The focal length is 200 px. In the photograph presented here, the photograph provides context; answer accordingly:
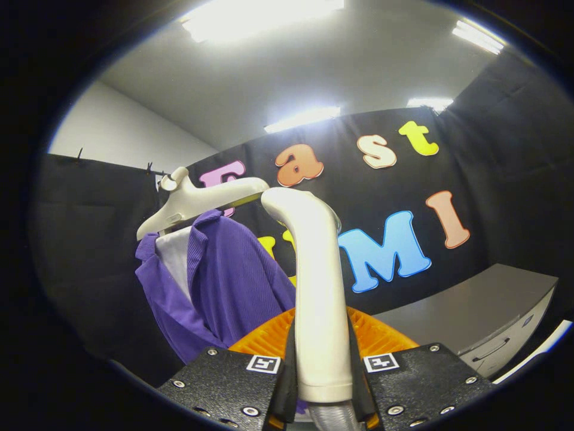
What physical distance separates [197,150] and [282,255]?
2.722 m

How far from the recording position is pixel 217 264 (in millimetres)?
289

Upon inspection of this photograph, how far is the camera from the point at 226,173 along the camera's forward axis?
38.24 inches

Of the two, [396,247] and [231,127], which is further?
[231,127]

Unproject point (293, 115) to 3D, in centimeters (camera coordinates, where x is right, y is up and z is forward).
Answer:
(3.8, 179.9, 273.1)

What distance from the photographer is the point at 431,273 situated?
621 mm

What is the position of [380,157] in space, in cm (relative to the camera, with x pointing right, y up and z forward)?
(43.1, 32.5, 81.5)

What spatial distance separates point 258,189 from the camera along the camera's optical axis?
34.1 centimetres

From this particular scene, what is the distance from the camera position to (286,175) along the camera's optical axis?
0.919 m

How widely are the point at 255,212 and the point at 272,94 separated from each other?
7.338ft

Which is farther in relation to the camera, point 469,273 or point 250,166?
point 250,166

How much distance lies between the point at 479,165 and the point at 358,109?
2652mm

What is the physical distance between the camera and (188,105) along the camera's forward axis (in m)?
1.980

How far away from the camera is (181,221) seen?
14.14 inches

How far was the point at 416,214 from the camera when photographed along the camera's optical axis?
705 millimetres

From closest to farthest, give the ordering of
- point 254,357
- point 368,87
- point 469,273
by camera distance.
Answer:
point 254,357, point 469,273, point 368,87

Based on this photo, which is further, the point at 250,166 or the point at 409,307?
the point at 250,166

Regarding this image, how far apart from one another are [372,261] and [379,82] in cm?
281.0

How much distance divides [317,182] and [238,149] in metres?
0.491

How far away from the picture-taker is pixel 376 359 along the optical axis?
0.054 m

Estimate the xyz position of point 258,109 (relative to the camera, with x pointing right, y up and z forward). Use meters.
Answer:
(-0.496, 1.758, 2.469)

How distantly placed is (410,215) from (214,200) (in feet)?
2.454

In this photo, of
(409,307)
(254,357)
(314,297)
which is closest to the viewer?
(254,357)
